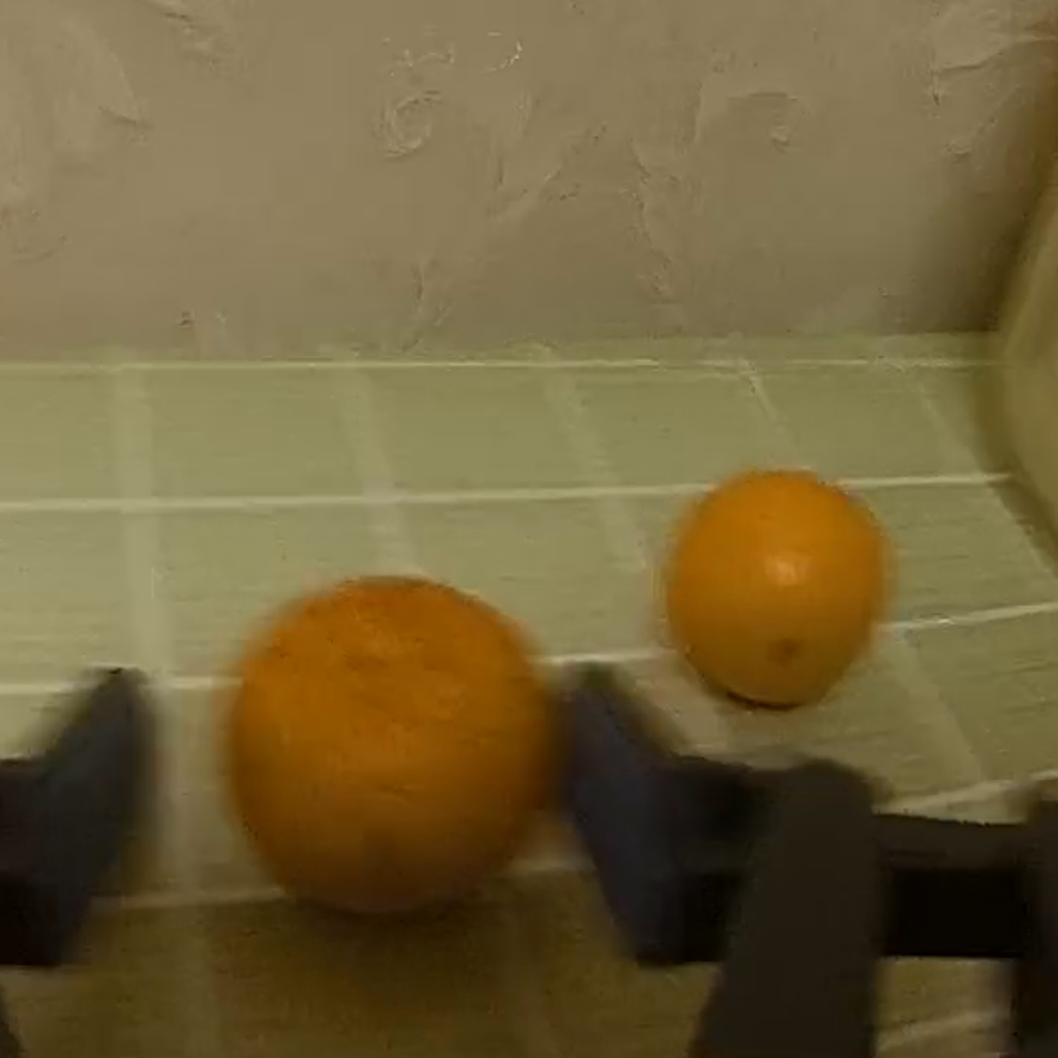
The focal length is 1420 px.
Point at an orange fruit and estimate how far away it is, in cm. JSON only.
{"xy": [388, 727], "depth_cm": 13.1}
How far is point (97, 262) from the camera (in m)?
0.239
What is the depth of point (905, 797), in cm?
16.2
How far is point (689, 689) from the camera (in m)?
0.175
